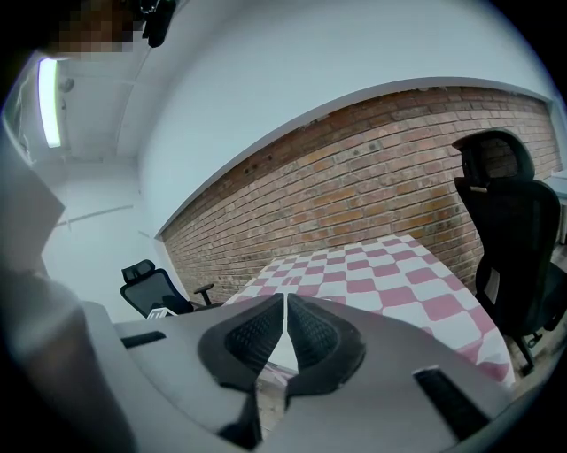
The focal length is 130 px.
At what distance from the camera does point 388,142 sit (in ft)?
1.570

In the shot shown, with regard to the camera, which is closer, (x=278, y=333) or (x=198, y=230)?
(x=278, y=333)

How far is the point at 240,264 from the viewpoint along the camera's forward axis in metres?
1.086

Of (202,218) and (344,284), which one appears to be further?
(202,218)

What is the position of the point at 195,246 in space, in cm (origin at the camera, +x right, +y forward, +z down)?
(-103.7, 137.7, 22.5)

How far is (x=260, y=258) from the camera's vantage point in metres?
0.974

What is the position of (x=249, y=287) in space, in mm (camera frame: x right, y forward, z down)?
(-169, 595, 291)

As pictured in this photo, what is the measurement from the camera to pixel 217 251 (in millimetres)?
1194

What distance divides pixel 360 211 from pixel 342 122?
461 mm

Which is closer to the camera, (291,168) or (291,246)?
(291,168)

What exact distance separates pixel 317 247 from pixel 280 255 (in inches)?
10.36

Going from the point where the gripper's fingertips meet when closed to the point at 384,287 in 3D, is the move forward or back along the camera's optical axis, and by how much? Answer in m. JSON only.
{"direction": "forward", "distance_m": 0.196}

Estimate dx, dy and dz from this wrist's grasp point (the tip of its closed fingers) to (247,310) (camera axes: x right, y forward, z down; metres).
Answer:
(-0.017, -0.031, 0.000)

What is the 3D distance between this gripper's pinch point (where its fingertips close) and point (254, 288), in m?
0.532

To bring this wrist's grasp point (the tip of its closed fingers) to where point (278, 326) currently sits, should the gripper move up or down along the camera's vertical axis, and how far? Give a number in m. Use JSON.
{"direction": "down", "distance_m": 0.027}

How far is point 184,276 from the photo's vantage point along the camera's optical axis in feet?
5.973

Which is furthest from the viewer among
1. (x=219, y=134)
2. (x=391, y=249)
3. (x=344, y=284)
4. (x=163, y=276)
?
(x=163, y=276)

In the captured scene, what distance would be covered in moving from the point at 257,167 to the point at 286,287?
709 mm

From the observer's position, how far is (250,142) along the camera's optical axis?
0.638 m

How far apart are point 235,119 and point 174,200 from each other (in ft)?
3.366

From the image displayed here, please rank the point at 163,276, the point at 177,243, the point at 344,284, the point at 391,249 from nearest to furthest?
the point at 344,284, the point at 391,249, the point at 163,276, the point at 177,243

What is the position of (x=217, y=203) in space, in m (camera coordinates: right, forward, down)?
(-0.559, 1.033, -0.200)

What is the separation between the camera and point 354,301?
309 mm

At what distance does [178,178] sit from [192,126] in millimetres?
488

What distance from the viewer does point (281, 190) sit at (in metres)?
0.774

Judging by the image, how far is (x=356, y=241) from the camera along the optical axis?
660mm

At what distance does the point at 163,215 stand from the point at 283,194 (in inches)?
65.07
